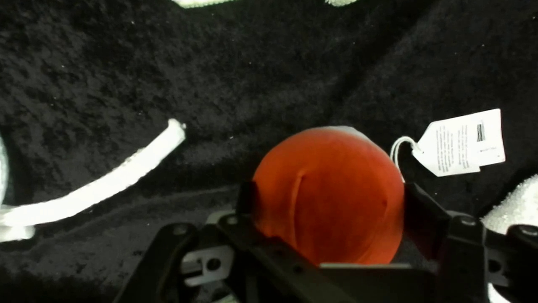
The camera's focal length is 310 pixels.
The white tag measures 34 millimeters across.
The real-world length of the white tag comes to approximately 51 millimeters.
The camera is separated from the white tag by 184 millimeters.
